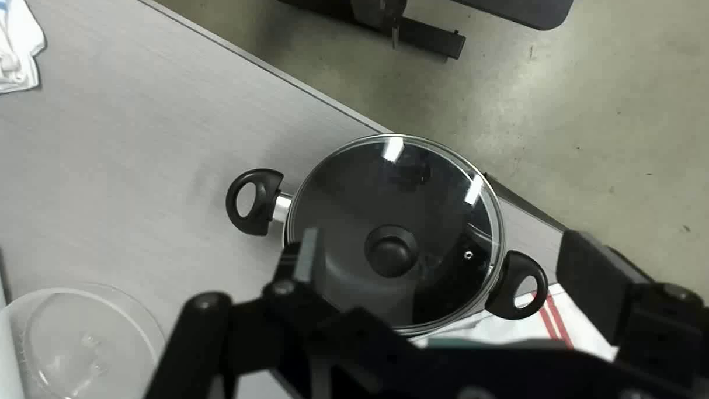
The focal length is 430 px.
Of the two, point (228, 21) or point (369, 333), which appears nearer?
point (369, 333)

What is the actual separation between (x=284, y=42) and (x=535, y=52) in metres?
0.824

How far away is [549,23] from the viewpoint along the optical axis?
512mm

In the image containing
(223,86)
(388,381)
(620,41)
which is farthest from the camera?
(620,41)

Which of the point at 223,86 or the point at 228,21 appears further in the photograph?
the point at 228,21

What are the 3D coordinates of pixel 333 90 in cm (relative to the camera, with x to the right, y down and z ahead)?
(-7.2, -37.0, 144.7)

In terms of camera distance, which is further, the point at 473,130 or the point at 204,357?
the point at 473,130

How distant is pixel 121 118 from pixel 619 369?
0.647m

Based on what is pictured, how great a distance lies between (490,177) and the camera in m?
1.462

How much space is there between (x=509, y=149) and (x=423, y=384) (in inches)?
57.84

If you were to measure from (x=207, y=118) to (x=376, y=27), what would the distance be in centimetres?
91.5

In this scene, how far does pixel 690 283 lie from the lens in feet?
4.854

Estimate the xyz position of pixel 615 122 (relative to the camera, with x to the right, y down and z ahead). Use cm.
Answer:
(85.9, -25.2, 140.1)

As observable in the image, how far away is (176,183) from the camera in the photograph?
604 millimetres

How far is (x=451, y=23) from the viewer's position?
1.378 meters

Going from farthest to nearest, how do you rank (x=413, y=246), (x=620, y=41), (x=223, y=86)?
(x=620, y=41) > (x=223, y=86) > (x=413, y=246)

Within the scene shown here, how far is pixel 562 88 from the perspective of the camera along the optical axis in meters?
1.393

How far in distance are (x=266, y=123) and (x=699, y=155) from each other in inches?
59.24

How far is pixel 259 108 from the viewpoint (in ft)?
1.884

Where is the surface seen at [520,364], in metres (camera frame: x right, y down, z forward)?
(0.035, 0.035, 0.091)

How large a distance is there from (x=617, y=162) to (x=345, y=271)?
4.139 ft

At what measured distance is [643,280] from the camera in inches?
4.90

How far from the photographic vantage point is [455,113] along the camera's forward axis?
4.695 ft
